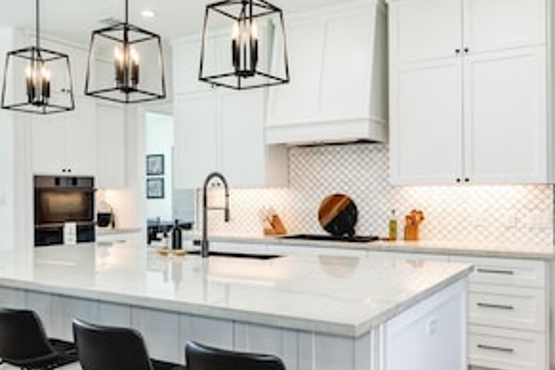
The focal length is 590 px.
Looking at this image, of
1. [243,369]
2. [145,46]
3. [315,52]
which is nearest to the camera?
[243,369]

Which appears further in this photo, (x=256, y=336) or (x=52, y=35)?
(x=52, y=35)

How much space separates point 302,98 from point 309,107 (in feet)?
0.37

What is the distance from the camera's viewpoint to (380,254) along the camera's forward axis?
14.7 feet

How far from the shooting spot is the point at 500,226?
179 inches

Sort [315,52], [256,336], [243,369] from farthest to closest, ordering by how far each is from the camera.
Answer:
[315,52], [256,336], [243,369]

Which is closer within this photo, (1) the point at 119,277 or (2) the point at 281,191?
(1) the point at 119,277

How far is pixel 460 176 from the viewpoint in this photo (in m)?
4.37

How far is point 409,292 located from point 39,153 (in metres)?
4.56

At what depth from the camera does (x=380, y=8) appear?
479 centimetres

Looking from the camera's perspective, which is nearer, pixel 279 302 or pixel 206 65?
pixel 279 302

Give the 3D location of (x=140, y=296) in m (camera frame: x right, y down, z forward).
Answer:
(-0.50, 0.41, 2.16)

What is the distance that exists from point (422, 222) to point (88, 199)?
351 cm

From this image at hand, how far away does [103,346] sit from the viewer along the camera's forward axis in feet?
6.69

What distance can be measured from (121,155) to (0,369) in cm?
376

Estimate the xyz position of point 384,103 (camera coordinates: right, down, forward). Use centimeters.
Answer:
(87, -66, 492)

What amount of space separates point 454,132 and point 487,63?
52 centimetres

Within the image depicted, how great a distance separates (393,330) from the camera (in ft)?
6.89

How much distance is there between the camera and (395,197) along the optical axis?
16.4 ft

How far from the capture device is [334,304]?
77.9 inches

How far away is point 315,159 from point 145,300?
3.48 metres

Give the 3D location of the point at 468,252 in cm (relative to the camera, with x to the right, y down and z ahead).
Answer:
(128, 46, 403)

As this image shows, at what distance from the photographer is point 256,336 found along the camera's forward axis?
2.31 meters
